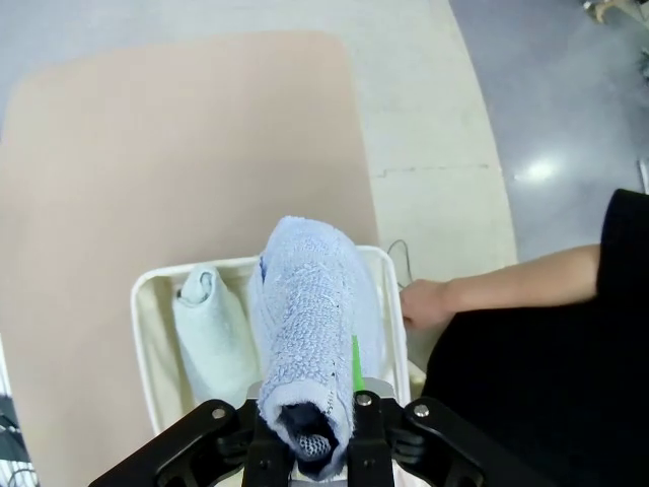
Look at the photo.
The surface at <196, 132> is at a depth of 0.5 m.
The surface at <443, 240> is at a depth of 1.6 m.
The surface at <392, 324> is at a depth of 0.4 m.
